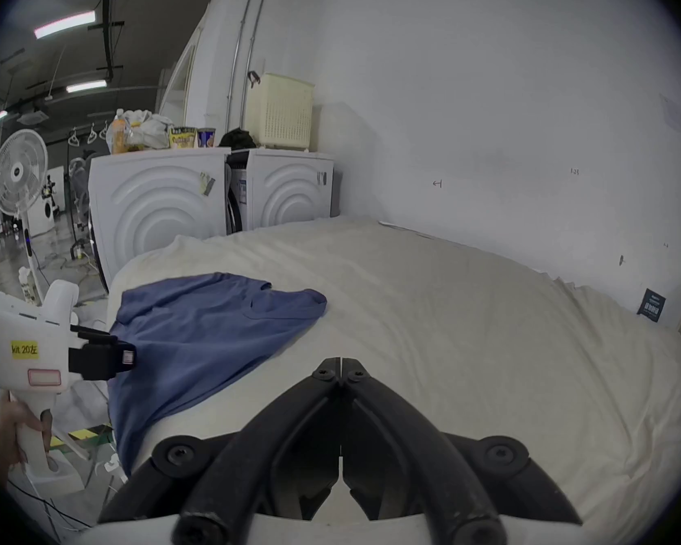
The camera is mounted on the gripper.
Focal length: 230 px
Q1. Under 780 millimeters from the camera, the surface at (291,335)? Return a boolean.
A1. True

Q2. Under 700 millimeters from the camera, the surface at (244,73)? Return a boolean.
A2. False

Q3. Under 47 millimeters from the camera, the surface at (290,414)? Return a boolean.
A3. False

Q4. Under 300 millimeters from the camera, the surface at (488,114)? Return a boolean.
A4. False

Q5. Under 840 millimeters from the camera, the surface at (170,311)? Return a boolean.
A5. True

Q6. Under 780 millimeters from the camera, the surface at (294,149)? Return a boolean.
A6. False

